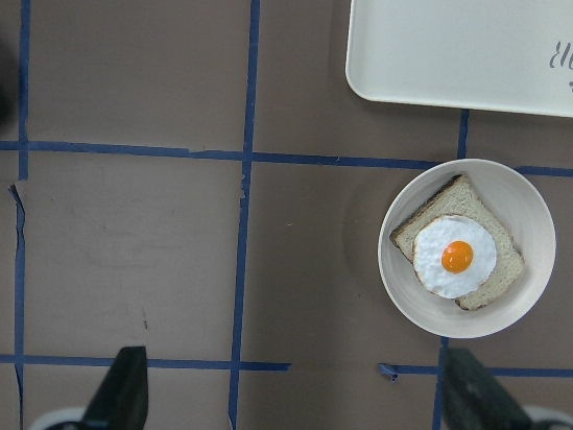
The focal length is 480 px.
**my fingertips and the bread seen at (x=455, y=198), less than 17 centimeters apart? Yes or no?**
no

